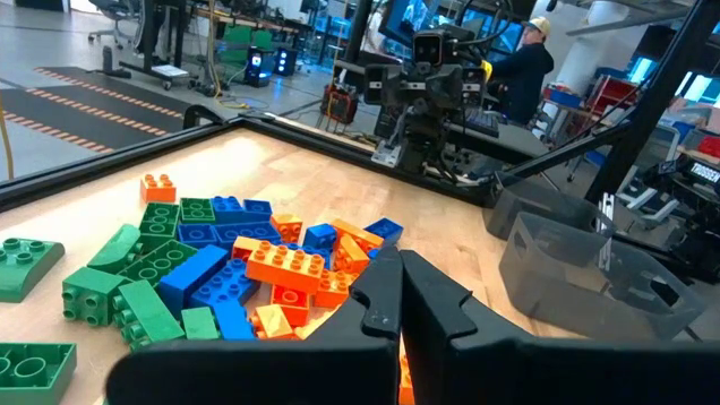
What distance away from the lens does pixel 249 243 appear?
339mm

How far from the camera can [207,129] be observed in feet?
2.092

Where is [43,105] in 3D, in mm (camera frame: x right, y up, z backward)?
(-2201, 673, -2544)

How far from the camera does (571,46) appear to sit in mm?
3978

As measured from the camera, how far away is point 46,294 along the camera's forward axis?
27.0 cm

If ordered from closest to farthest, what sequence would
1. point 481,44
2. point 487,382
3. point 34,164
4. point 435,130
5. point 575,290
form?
point 487,382 < point 575,290 < point 481,44 < point 435,130 < point 34,164

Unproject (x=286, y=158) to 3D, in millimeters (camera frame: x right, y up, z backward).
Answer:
(-129, 77, -648)

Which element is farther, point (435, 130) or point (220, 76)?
point (220, 76)

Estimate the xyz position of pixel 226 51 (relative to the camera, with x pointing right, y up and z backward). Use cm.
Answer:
(-138.7, 157.5, -382.2)

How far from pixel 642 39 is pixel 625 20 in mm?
297

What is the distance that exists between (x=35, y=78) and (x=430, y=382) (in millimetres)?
4046

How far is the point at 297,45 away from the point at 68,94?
7.685ft

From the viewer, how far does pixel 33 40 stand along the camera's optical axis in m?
3.897

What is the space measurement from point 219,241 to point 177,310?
0.278 ft

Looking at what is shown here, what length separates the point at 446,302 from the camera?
7.1 centimetres

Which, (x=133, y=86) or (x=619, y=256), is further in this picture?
(x=133, y=86)

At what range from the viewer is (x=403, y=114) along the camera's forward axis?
0.694m

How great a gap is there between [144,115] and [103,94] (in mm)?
510

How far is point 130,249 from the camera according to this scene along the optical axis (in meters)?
0.298

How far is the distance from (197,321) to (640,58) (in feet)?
15.848

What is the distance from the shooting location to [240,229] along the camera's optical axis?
0.371m

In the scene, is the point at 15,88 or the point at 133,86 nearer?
the point at 15,88

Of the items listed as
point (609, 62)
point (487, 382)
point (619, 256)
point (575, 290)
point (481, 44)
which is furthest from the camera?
point (609, 62)
